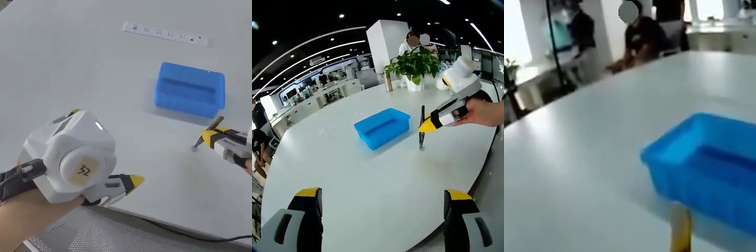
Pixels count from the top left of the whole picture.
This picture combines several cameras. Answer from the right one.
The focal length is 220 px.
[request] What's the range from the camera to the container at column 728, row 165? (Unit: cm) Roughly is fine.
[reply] The depth is 27 centimetres.
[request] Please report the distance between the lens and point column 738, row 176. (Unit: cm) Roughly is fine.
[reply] Roughly 25 centimetres.
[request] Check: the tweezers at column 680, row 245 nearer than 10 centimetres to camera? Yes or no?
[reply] Yes
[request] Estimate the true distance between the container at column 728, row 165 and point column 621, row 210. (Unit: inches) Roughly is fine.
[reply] Approximately 6 inches.
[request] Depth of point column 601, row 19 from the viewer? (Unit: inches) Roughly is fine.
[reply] Roughly 165 inches.
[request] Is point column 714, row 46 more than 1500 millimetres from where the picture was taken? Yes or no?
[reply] Yes
